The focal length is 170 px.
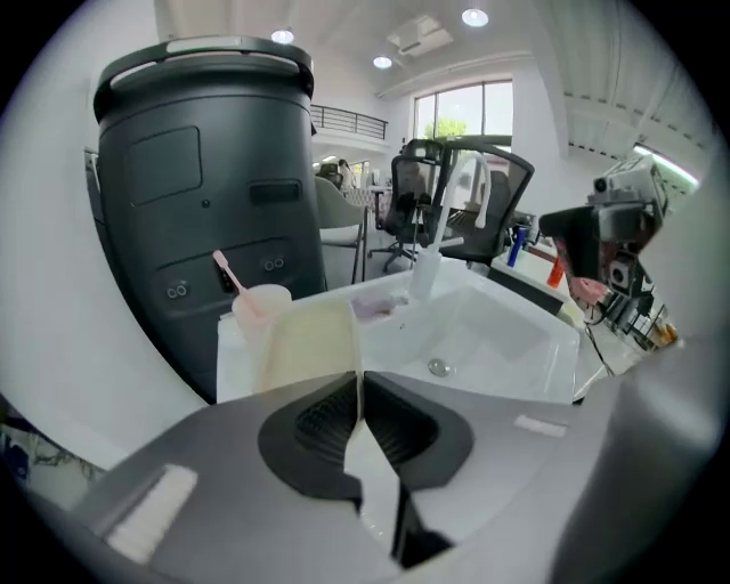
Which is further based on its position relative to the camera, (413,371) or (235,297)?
(413,371)

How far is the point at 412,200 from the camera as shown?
132.9 centimetres

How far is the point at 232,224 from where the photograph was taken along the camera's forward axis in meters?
0.291

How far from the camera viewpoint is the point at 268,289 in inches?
9.58

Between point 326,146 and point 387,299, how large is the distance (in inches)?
276.36

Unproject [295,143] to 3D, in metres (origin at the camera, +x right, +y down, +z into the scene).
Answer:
(-0.148, -0.335, 0.309)

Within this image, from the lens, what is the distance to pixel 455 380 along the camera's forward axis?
0.395 meters

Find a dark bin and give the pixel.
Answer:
(204, 183)

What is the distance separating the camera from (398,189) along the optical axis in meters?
1.275

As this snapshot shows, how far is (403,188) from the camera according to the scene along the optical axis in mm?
1264

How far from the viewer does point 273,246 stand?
14.68 inches

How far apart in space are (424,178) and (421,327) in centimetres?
130.8

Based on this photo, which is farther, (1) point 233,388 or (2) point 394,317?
(2) point 394,317

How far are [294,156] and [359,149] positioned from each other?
738.5cm

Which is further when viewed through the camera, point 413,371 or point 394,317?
point 413,371

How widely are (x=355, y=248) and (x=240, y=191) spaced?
83.1cm

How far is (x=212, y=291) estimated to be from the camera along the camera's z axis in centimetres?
31.6

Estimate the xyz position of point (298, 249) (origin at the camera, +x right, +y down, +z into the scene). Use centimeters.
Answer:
(-16.2, -10.5, 42.3)
